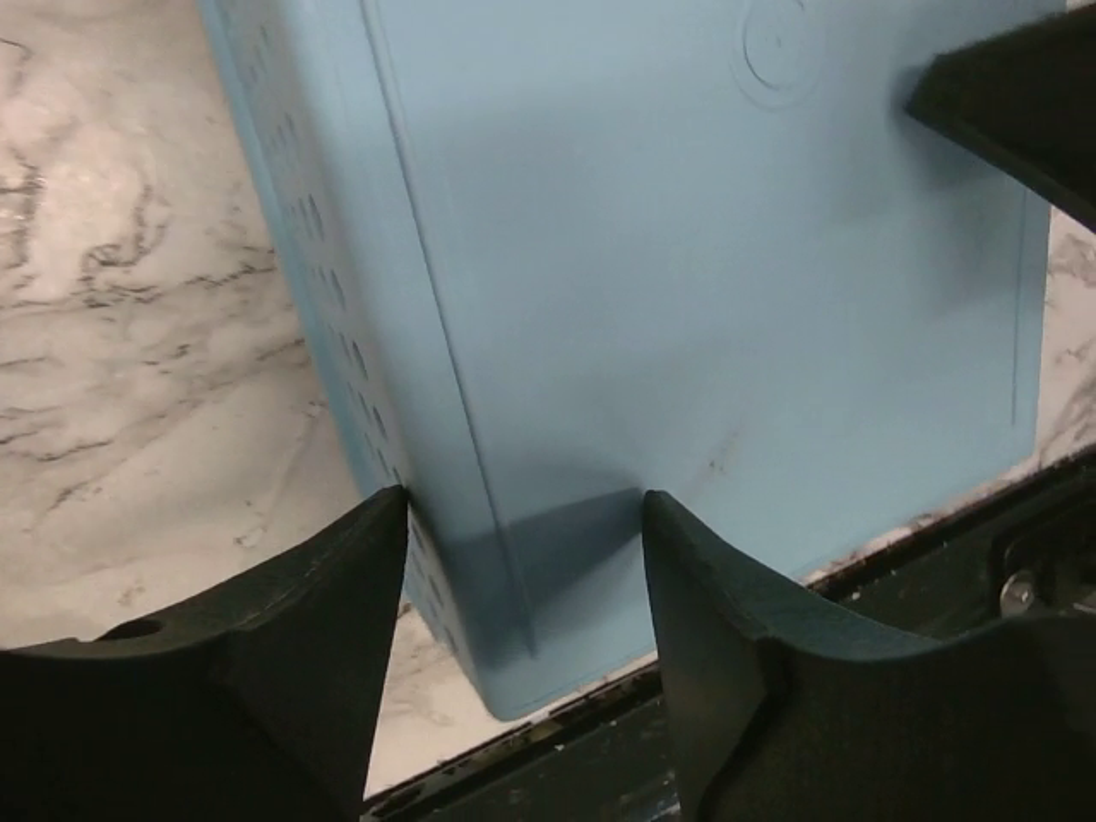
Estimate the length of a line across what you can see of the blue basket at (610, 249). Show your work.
Physical size ~ 21.5 cm
Edge pixels: (314, 358), (1038, 358)
Apparent size = 1038 - 314 = 724 px
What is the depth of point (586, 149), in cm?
12.6
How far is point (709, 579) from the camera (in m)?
0.09
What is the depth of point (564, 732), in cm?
27.9
